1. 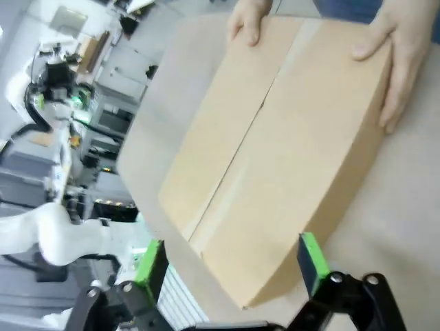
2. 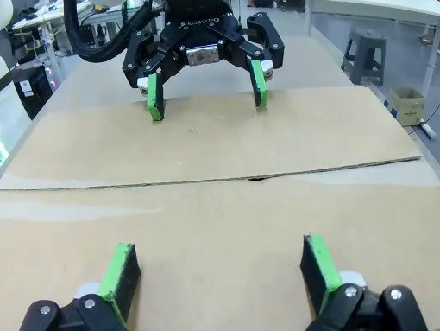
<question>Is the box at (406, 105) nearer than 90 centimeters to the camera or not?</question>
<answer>no</answer>
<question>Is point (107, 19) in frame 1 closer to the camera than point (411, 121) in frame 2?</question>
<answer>no</answer>
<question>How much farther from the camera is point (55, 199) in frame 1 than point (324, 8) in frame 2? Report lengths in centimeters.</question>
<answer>80.3</answer>
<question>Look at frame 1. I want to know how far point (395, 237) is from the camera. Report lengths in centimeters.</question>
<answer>24.4</answer>
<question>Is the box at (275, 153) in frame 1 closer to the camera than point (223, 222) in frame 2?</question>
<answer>no</answer>
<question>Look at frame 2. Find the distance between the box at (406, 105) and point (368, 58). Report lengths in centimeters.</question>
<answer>65.5</answer>
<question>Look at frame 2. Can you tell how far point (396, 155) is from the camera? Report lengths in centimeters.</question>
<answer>19.8</answer>
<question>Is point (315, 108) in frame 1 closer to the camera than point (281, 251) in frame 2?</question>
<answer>no</answer>
